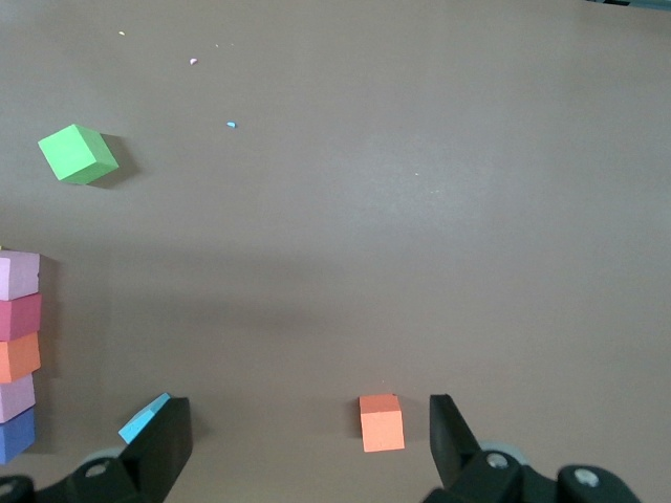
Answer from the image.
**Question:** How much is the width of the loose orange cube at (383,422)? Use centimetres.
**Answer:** ~6.1 centimetres

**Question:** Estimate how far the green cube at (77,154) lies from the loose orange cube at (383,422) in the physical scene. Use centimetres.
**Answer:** ~57.2 centimetres

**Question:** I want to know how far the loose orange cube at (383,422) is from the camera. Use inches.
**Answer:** ~23.1 inches

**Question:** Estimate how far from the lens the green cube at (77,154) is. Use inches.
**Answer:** ~21.7 inches

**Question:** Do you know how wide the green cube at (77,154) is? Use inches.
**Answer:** ~3.2 inches

